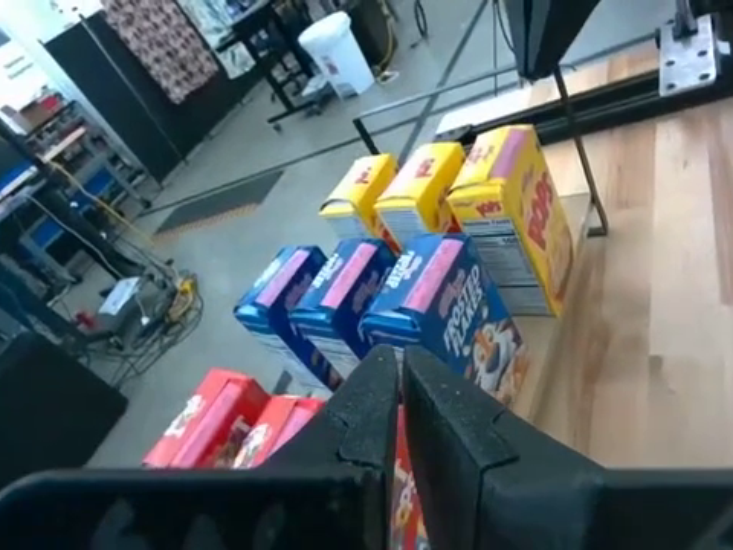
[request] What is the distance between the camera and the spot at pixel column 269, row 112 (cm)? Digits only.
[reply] 520.3
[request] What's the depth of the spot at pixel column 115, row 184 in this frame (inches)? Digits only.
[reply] 196.8
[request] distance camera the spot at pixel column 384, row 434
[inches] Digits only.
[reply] 2.6
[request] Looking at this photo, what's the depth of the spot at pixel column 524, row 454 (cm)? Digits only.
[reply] 6.1
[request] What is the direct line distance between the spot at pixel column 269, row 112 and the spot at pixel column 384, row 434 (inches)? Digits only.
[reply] 217.3
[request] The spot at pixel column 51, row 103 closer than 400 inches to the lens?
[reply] Yes
